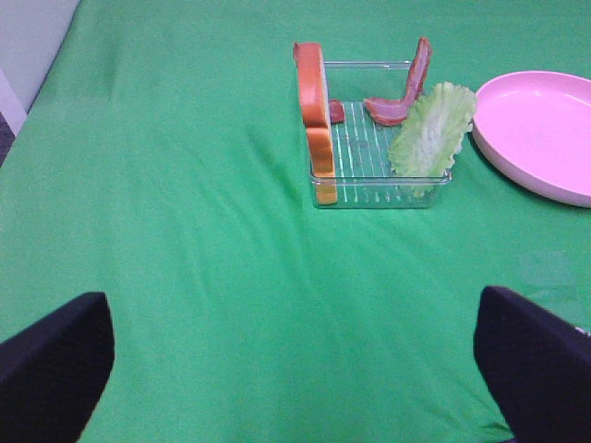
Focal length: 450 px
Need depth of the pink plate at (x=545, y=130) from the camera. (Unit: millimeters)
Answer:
~530 millimeters
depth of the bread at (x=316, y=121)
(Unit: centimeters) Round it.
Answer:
~38 centimeters
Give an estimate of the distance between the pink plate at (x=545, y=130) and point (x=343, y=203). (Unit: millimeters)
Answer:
~265 millimeters
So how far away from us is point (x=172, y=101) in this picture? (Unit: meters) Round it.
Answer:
~0.56 meters
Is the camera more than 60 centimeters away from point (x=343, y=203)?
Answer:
no
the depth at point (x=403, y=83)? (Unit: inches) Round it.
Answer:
~22 inches
